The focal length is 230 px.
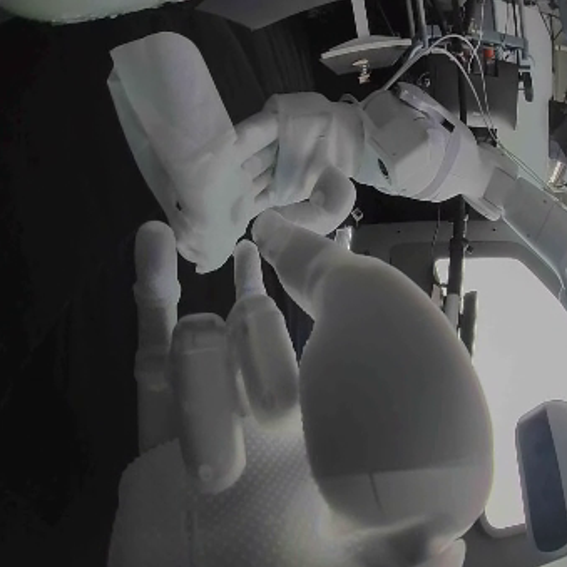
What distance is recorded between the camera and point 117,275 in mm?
453

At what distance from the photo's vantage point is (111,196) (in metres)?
0.430

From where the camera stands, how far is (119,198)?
17.77 inches

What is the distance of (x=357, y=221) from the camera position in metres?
2.946
